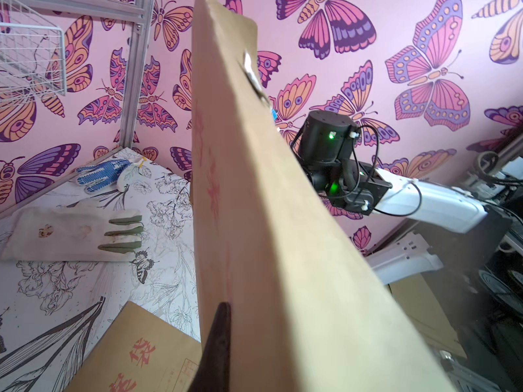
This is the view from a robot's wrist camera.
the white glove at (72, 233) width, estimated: 13 cm
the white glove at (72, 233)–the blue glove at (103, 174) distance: 21 cm
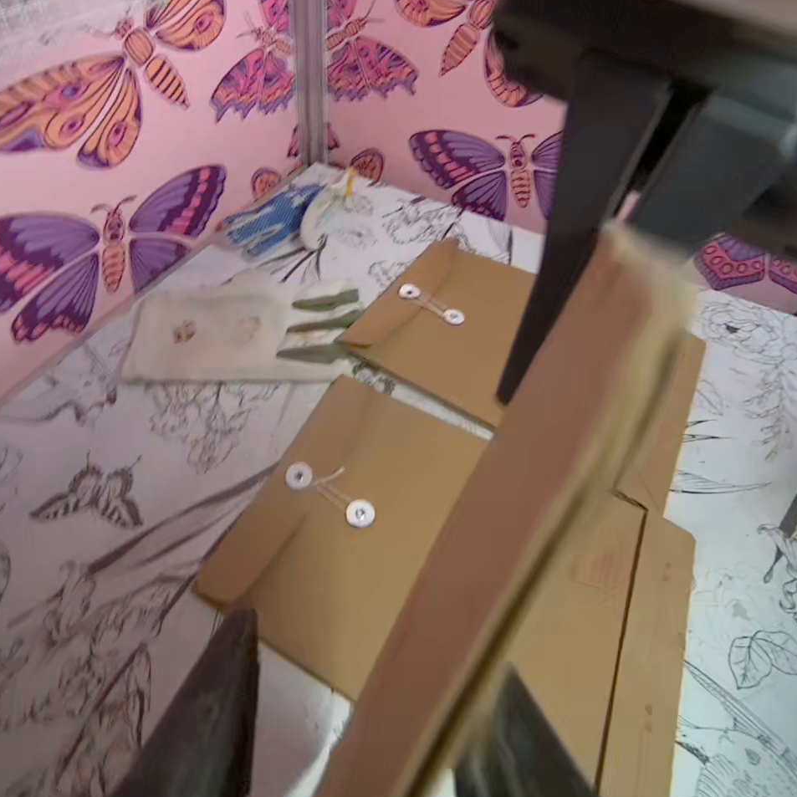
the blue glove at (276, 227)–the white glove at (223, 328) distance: 19 cm
